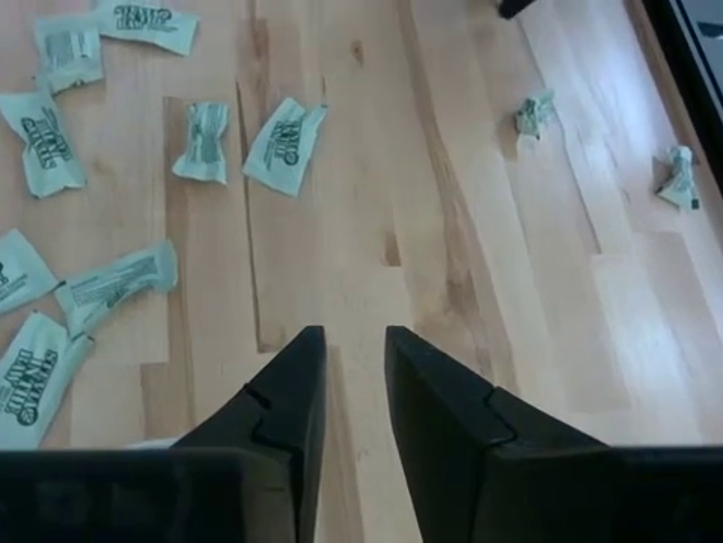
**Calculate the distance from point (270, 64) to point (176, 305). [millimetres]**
167 millimetres.

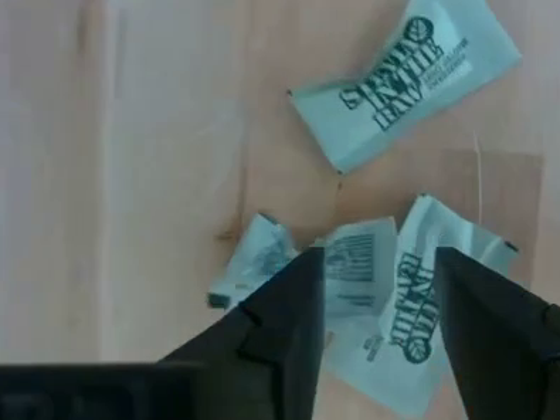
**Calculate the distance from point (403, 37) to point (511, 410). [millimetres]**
98 millimetres.

